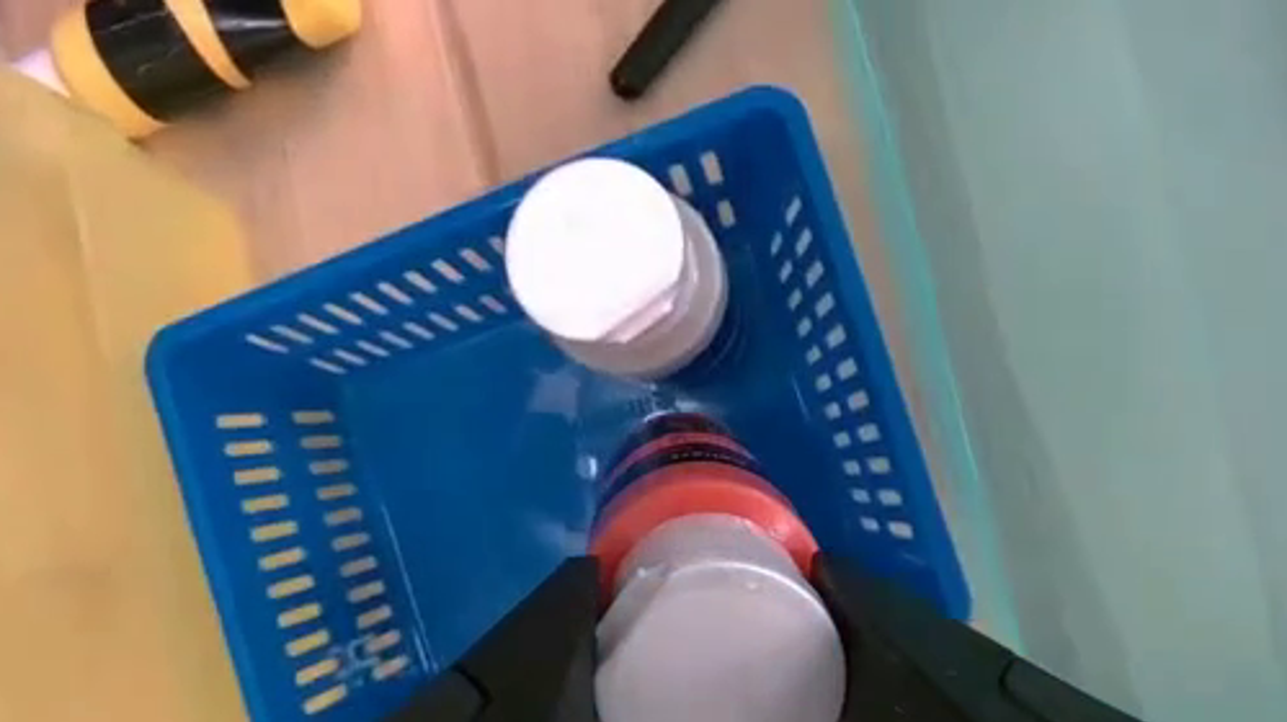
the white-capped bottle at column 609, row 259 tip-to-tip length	39 mm
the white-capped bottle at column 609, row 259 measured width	28 mm
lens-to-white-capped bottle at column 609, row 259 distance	122 mm
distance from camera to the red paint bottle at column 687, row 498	114 mm
